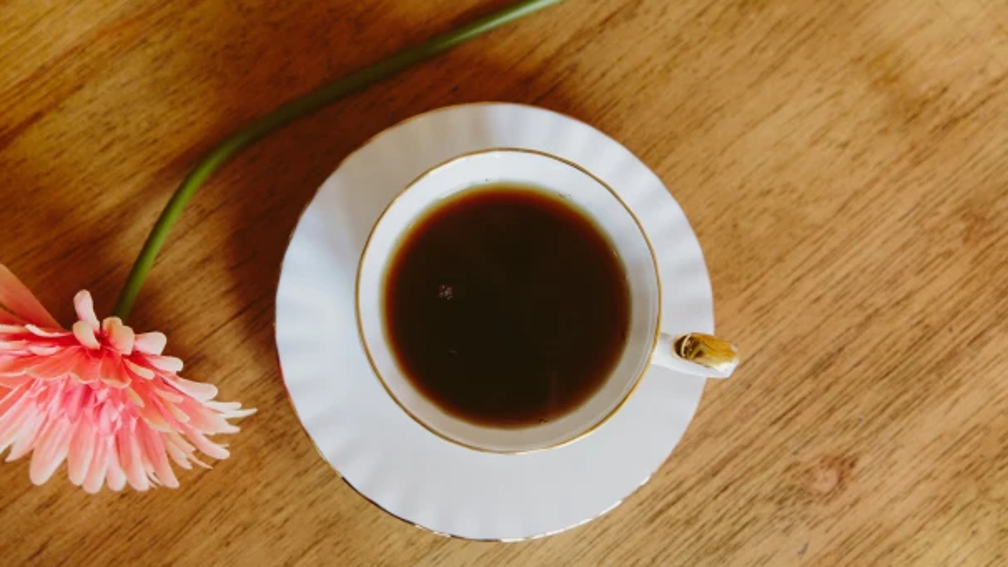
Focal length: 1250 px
To grasp the white teacup at (626, 248), the gripper must open about 0.09 meters.
From the image, the width of the dark liquid in cup at (506, 306) is estimated at 0.08 meters.
The white saucer at (400, 439) has a width of 0.14 meters.
Measured point to point, the white saucer at (400, 439) and the white teacup at (626, 248) are 0.09 meters apart.
